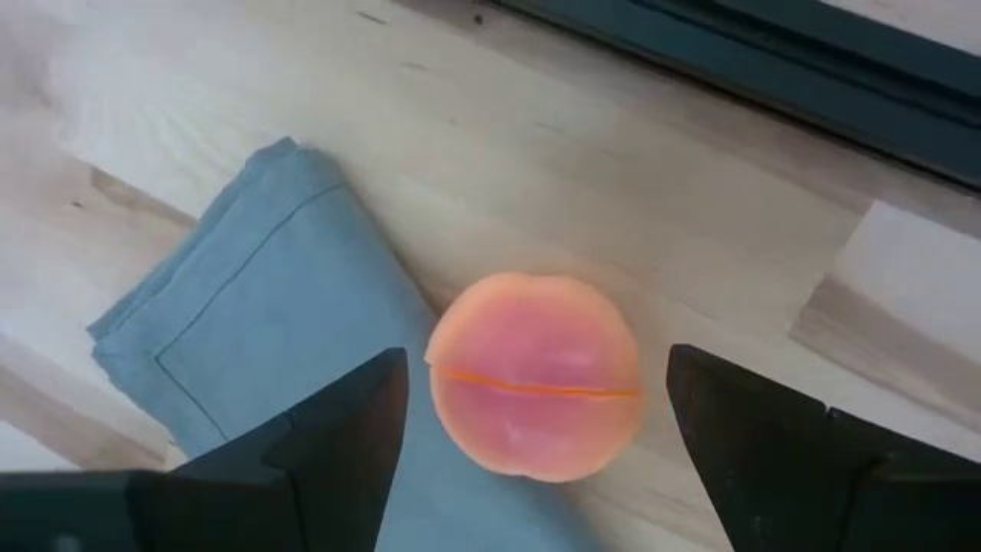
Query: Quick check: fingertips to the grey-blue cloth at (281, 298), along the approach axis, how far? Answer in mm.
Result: 44 millimetres.
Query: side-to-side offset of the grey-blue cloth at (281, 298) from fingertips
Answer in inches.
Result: Left: 3.0 inches.
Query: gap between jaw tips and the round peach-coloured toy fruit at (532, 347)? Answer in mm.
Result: 4 millimetres.
